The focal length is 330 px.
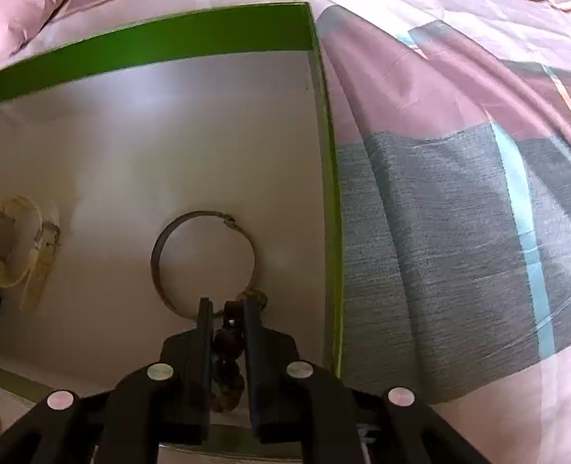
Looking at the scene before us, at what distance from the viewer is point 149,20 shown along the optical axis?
0.498 ft

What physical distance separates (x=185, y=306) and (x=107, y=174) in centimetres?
10.8

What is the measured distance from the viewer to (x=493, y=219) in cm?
17.8

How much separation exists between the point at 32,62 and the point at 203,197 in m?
0.162

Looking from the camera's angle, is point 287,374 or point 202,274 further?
point 202,274

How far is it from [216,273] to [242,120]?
4.00 inches

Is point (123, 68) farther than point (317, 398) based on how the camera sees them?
Yes

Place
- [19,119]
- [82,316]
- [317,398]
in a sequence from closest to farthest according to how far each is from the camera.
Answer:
1. [317,398]
2. [82,316]
3. [19,119]

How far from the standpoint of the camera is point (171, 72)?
189 mm

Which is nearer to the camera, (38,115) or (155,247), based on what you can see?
(155,247)

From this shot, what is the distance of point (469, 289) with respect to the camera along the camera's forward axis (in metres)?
0.166

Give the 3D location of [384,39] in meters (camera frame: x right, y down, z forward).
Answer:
(0.077, -0.135, 0.201)

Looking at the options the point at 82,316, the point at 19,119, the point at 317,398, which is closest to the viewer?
the point at 317,398

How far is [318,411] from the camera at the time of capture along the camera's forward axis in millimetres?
64

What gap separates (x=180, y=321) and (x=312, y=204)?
96mm

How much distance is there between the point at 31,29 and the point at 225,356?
462 mm

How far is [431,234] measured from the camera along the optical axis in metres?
0.177

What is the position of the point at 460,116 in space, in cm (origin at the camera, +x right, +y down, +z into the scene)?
(12.0, -7.4, 18.9)

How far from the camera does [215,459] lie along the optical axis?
14.0 cm

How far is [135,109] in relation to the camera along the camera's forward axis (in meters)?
0.214

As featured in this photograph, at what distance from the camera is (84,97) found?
19.9 cm

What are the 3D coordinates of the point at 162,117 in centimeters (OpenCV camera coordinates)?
(-8.5, -8.2, 21.1)

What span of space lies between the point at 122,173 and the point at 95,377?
5.19 inches
